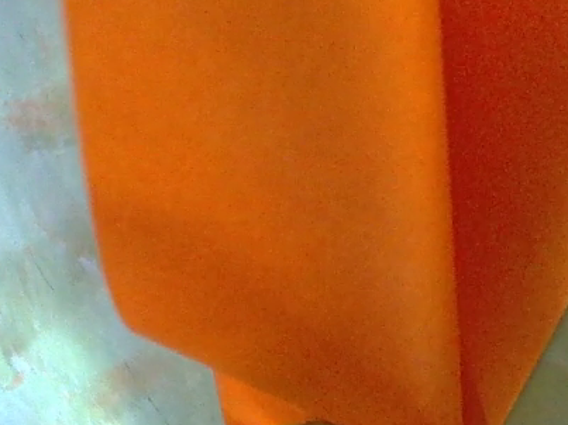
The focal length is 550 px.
Give the depth of the paper @ (267,109) relative to the camera. Use inches. Return JSON.
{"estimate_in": 3.0}

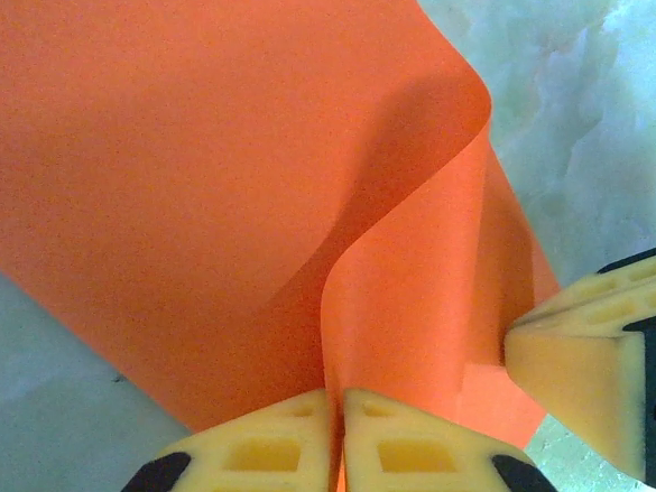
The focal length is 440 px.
Give the depth of the surface at (376,295) relative to the camera. Use inches. Return JSON.
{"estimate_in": 4.0}

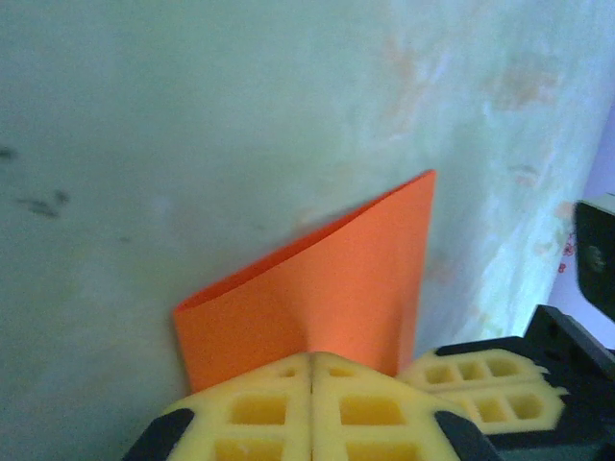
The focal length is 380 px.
Give the depth of the surface at (361,247) relative to the camera. Use inches. Return JSON.
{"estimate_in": 4.1}

